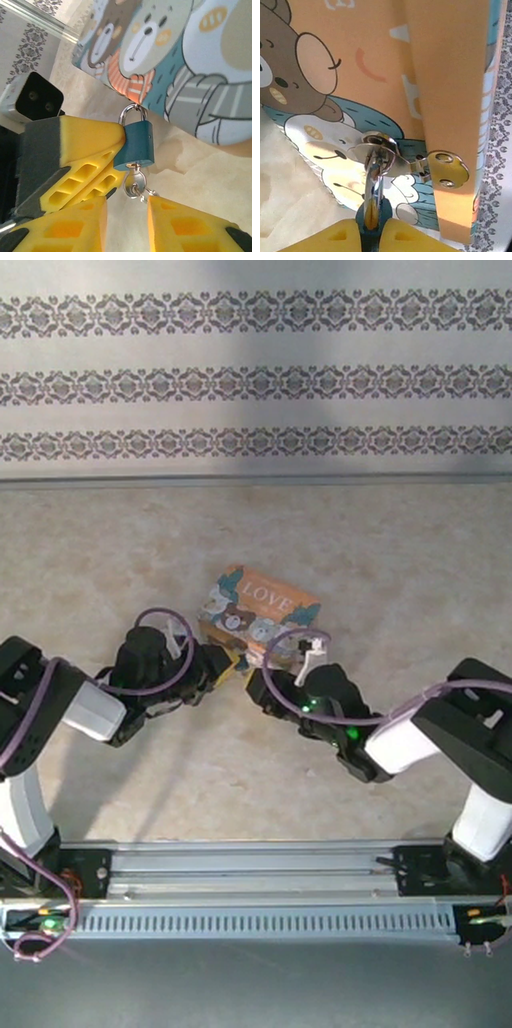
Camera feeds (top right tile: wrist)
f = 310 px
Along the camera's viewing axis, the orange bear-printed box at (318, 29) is 65 millimetres out.
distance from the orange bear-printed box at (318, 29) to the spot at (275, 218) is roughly 84 millimetres
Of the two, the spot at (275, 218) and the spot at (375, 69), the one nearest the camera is the spot at (375, 69).
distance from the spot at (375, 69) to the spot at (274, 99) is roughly 42 millimetres
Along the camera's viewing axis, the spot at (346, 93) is 80 millimetres out.
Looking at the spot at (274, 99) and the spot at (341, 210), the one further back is the spot at (341, 210).
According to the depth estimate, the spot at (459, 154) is 84 millimetres from the camera.
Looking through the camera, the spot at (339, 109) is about 88 millimetres away.
